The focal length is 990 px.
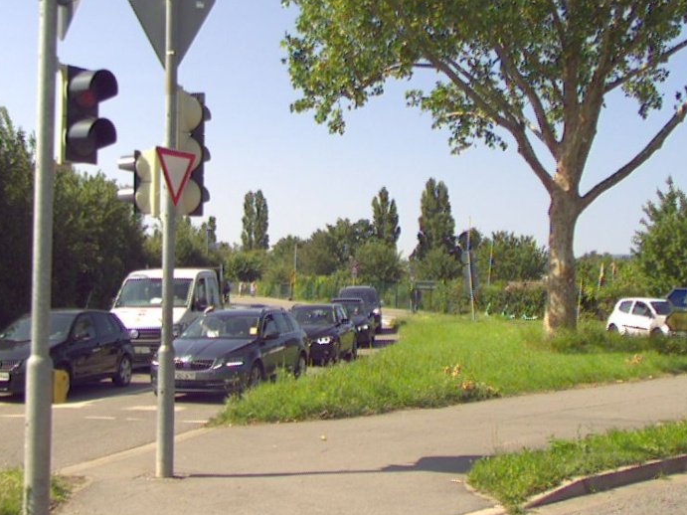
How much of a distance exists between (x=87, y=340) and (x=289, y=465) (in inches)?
324

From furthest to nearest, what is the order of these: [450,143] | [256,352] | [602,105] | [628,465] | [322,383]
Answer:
[450,143]
[602,105]
[256,352]
[322,383]
[628,465]

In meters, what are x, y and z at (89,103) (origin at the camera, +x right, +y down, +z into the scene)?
(-1.55, -0.90, 5.92)

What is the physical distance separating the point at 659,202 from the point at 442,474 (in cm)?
4735

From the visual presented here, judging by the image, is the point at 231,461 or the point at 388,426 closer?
the point at 231,461

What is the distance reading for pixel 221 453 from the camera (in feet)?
33.4

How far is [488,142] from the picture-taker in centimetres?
2921

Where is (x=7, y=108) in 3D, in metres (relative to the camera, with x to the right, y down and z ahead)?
(-9.95, -4.23, 28.51)

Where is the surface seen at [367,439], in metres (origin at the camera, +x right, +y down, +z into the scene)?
(0.24, 1.97, 11.01)

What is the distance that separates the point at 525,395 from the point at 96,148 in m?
11.3

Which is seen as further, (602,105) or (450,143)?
(450,143)

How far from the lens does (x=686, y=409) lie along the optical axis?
14.1m

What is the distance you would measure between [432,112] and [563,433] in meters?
18.6

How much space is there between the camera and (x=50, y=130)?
19.2 feet

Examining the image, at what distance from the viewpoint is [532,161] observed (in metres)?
22.9

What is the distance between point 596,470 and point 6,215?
747 inches

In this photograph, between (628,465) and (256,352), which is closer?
(628,465)

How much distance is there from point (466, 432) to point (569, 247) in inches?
484

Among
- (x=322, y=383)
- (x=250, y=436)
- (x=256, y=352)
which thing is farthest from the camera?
(x=256, y=352)

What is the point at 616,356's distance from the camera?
21.1 m

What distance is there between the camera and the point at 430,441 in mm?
10863

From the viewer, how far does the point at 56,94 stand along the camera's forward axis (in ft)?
19.3

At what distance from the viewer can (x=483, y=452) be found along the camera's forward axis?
32.9 feet
